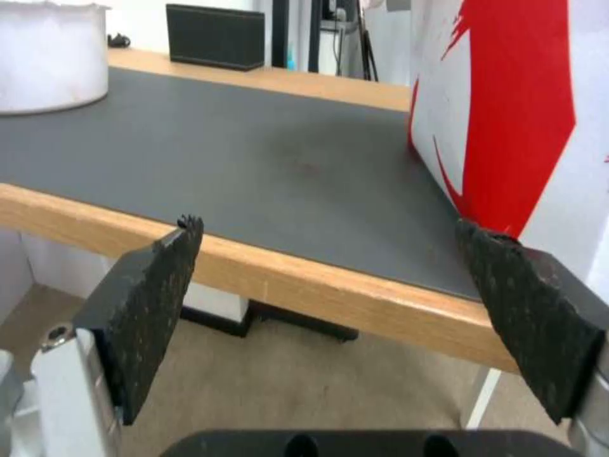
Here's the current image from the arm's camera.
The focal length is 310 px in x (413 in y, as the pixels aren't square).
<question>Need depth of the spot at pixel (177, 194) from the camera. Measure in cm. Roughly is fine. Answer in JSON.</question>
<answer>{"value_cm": 27}</answer>
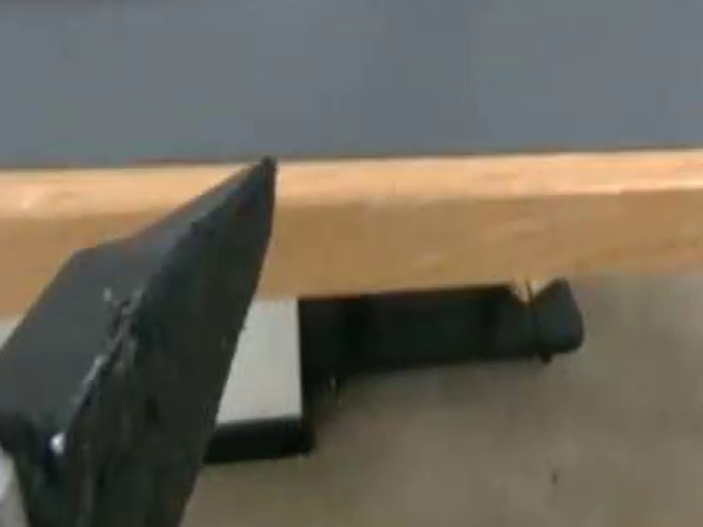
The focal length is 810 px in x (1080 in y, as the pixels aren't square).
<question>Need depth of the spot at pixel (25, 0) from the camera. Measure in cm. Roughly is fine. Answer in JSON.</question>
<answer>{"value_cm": 28}</answer>
